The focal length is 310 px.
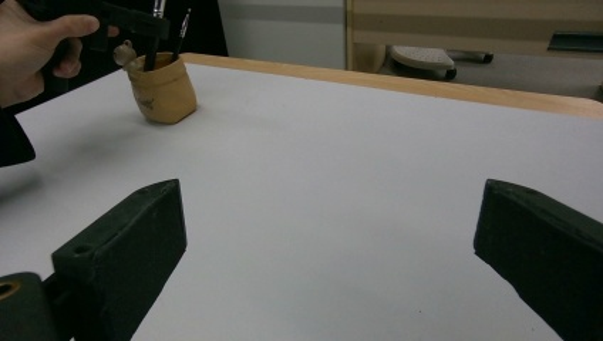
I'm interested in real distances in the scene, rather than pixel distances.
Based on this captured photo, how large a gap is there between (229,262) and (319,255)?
7.1cm

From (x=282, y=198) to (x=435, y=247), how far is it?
13.8cm

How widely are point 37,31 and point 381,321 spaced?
0.395 m

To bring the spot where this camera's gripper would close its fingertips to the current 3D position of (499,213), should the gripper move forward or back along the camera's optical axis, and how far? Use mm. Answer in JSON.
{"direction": "back", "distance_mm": 32}

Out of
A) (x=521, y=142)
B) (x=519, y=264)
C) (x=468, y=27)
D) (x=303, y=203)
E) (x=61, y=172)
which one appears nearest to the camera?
(x=519, y=264)

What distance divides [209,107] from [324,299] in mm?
341

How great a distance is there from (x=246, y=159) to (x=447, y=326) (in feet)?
0.799

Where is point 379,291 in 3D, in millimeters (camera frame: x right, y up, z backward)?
(54, -84, -212)

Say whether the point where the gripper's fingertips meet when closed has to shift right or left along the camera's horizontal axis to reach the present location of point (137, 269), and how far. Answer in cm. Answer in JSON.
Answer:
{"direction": "left", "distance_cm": 4.6}

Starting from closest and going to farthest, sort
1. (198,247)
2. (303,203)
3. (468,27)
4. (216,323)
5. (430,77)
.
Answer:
(216,323) < (198,247) < (303,203) < (468,27) < (430,77)

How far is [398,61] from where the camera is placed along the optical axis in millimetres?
1869

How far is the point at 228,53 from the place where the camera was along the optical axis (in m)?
1.799

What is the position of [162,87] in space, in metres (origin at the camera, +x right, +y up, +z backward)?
(-0.178, 0.106, -0.396)

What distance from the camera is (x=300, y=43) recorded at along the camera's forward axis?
5.216 feet

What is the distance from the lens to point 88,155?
38.7cm

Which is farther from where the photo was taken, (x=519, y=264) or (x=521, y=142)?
(x=521, y=142)

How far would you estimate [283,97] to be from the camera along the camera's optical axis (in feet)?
1.503

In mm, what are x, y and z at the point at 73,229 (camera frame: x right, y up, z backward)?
(-214, -56, -288)

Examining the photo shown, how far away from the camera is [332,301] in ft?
0.690

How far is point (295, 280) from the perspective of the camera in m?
0.225

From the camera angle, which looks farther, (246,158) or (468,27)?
(468,27)

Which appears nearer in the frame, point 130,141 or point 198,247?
point 198,247

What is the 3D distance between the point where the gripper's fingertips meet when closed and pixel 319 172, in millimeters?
205

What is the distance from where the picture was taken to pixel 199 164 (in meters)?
0.349

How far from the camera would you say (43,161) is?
0.385 meters

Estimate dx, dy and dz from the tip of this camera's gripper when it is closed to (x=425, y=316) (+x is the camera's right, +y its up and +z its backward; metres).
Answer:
(0.071, -0.087, -0.084)

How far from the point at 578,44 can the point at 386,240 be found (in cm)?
136.4
